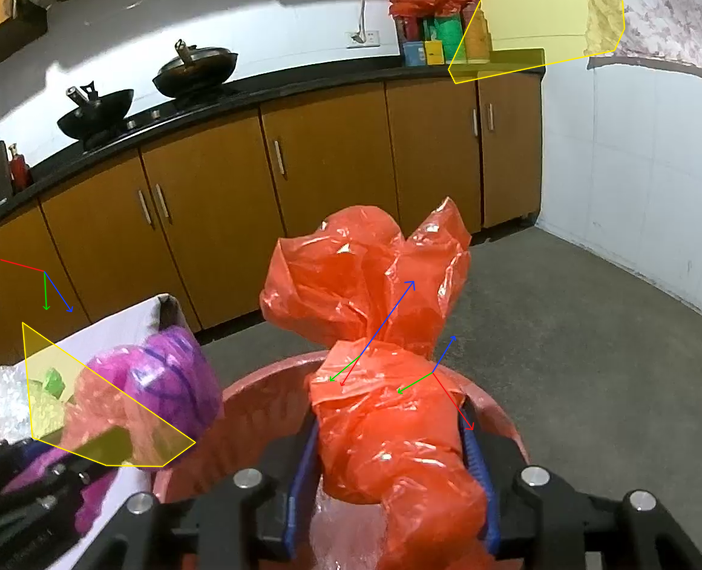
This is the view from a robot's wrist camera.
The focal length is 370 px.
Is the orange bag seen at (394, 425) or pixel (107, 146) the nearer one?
The orange bag seen at (394, 425).
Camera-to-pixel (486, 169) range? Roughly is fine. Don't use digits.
One hundred thirty-six centimetres.
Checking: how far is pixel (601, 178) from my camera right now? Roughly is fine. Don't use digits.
One hundred sixteen centimetres.
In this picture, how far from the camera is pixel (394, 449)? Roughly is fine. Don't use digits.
Eight centimetres.
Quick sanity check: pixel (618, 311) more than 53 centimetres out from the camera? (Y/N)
Y.
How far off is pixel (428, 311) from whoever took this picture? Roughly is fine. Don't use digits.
Twelve centimetres.
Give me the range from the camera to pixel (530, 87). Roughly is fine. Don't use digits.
One hundred twenty-five centimetres.
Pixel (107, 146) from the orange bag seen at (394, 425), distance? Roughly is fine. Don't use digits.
One hundred fifteen centimetres.
